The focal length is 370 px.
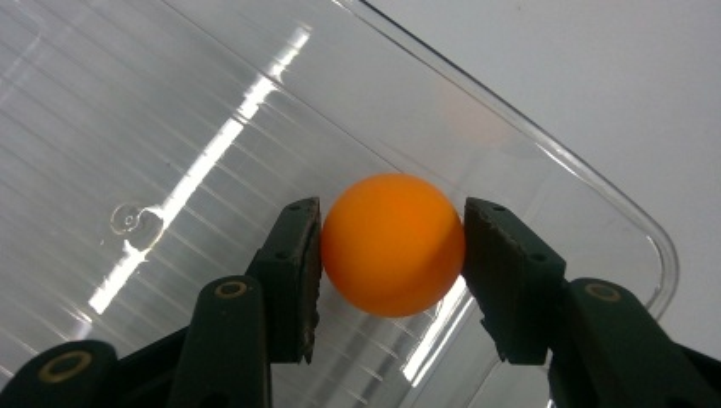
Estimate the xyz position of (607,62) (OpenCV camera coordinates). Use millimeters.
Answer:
(111, -63, 162)

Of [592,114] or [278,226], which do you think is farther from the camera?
[592,114]

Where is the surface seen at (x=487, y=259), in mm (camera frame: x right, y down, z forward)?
(30, 13, 85)

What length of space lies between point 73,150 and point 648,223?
235 millimetres

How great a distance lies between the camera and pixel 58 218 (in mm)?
136

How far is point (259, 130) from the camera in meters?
0.145

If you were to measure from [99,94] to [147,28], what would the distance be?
0.032 meters

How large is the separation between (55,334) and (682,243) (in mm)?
253

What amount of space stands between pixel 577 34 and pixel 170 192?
18.4 cm

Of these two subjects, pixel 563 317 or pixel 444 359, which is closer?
pixel 563 317

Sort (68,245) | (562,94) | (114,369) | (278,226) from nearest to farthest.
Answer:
(114,369) < (278,226) < (68,245) < (562,94)

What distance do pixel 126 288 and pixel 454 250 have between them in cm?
12.0

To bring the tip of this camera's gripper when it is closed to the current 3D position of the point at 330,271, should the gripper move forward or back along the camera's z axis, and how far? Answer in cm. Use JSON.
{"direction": "back", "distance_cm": 2.2}

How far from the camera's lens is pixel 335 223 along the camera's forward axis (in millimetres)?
90

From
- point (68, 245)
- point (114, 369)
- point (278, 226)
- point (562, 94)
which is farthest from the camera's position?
point (562, 94)

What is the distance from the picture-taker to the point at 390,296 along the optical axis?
8.3 centimetres

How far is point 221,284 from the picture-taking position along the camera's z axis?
0.069 meters

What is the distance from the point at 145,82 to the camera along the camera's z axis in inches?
5.62

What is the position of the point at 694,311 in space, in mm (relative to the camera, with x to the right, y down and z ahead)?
(143, 46, 155)

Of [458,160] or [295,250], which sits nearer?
[295,250]

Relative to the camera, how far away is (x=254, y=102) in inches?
5.73

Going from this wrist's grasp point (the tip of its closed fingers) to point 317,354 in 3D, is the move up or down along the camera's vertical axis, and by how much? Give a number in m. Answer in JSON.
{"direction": "down", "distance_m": 0.051}

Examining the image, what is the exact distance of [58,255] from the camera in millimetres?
134

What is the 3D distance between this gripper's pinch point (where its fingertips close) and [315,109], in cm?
6.4

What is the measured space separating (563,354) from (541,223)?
96 millimetres

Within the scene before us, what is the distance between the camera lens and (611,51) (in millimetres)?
162

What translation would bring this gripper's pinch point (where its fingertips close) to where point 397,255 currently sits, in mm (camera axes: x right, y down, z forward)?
(-2, 5, -31)
